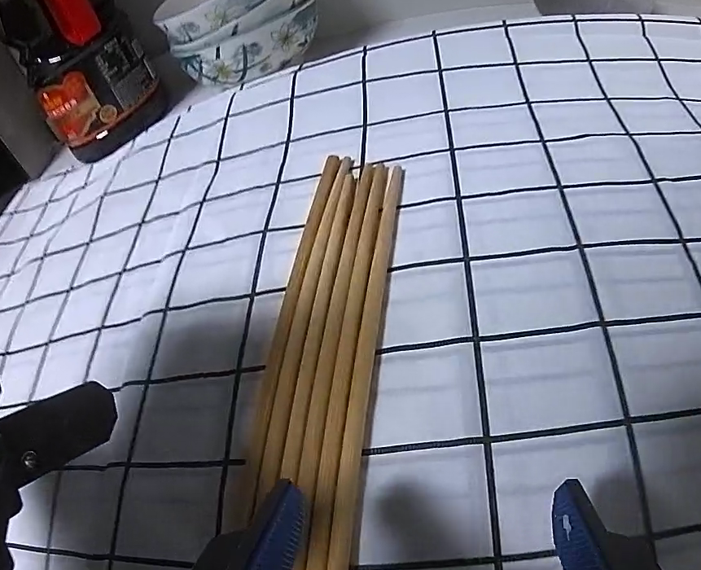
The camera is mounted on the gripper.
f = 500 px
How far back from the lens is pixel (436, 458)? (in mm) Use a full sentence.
In this image, the depth of pixel (436, 458) is roughly 150mm.

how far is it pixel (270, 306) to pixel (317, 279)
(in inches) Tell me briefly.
Straight-line distance, pixel (270, 306) to pixel (317, 279): 0.9in.

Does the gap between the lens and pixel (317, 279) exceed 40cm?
Nope.

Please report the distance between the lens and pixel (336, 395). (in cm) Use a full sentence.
The distance between the lens and pixel (336, 395) is 17.3cm.

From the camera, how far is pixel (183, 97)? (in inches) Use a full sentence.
The distance between the lens and pixel (183, 97) is 16.7in.

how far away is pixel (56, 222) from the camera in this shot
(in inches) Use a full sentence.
Pixel (56, 222) sits 13.5in from the camera.

